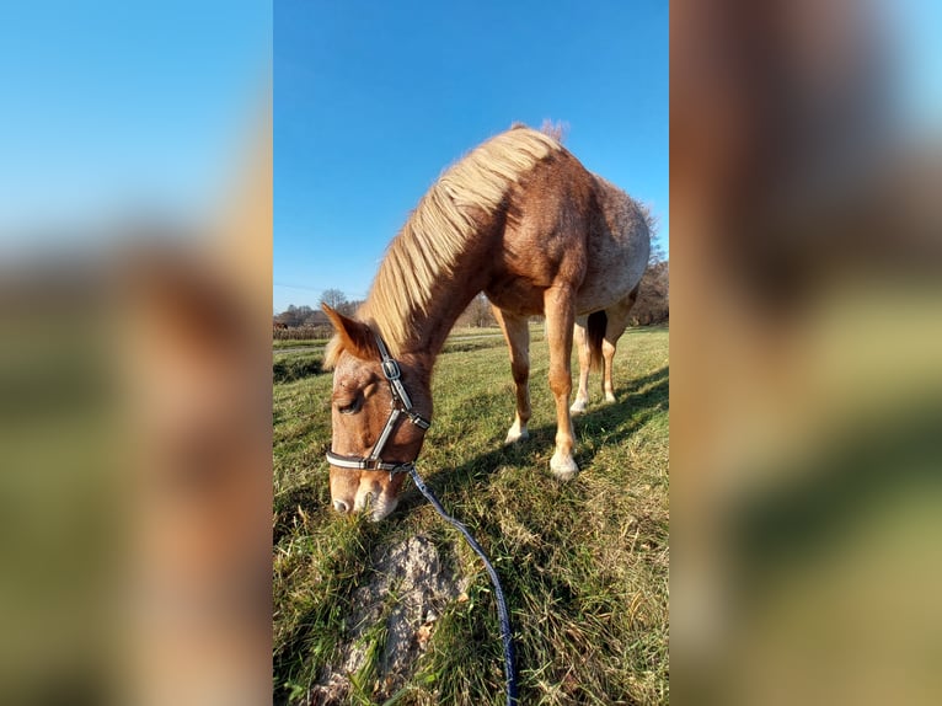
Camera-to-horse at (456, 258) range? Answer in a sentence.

Relative to the camera, the horse at (456, 258) sits at a depth of 1.41 m.

